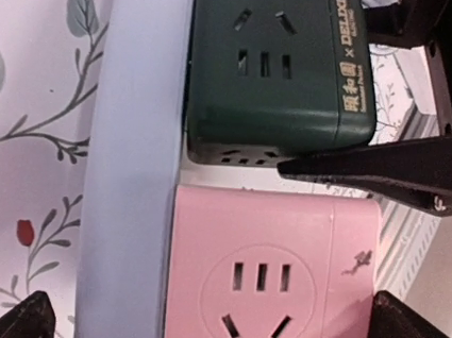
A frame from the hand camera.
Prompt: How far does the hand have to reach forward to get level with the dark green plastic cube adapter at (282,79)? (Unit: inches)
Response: The dark green plastic cube adapter at (282,79) is 1.4 inches ahead.

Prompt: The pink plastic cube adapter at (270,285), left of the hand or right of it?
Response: Right, judging by the image.

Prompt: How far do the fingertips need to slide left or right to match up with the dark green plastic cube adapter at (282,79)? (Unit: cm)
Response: About 2.0 centimeters right.

